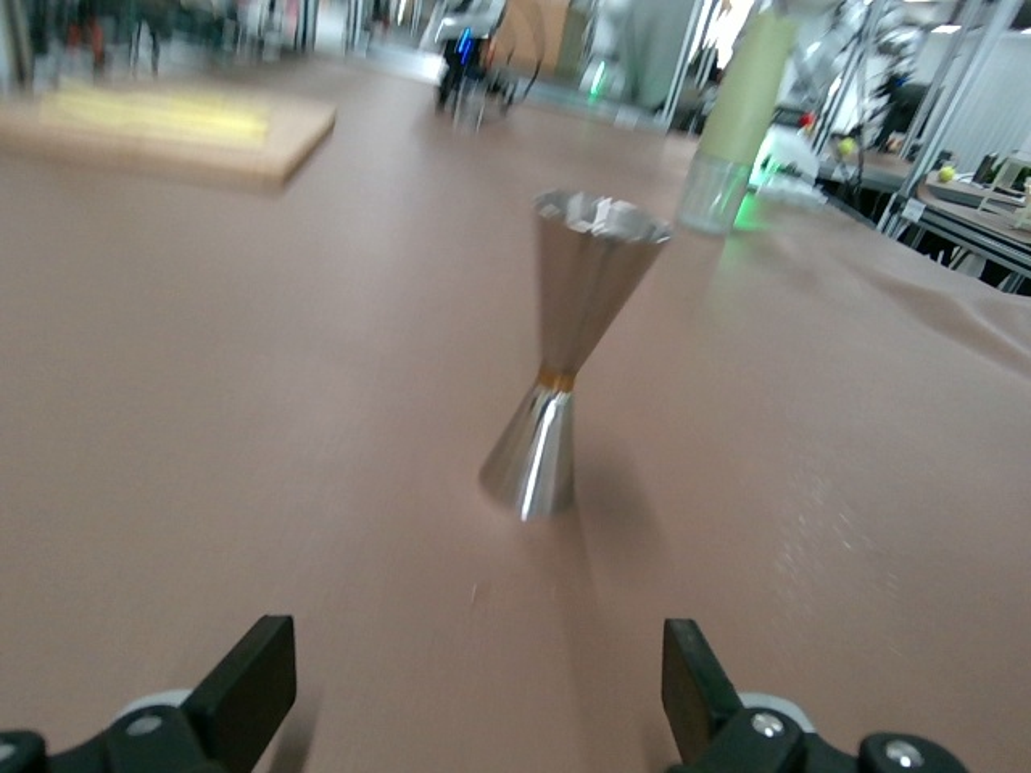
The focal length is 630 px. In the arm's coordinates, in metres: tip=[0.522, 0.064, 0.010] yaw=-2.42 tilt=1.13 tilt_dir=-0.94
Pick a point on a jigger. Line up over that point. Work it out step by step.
Jigger: pixel (600, 242)
Spot straight below the gripper: (469, 685)
Offset right in the image ≈ 0.021 m
Offset up in the image ≈ 0.074 m
Image right, in the arm's axes = (cos(yaw), sin(yaw)) = (cos(-2.42), sin(-2.42)) = (-0.751, -0.661)
Image up, in the arm's axes = (-sin(yaw), cos(yaw)) = (0.661, -0.751)
Move = offset right × image right + offset up × image up = 0.021 × (-0.751, -0.661) + 0.074 × (0.661, -0.751) = (0.033, -0.069) m
Goal = tip + move = (0.522, 0.064) + (0.033, -0.069) = (0.555, -0.005) m
Distance to move = √(0.033² + (-0.069)²) = 0.076 m
Lined up to begin with (within 0.02 m)? 0.076 ≥ 0.02, so no
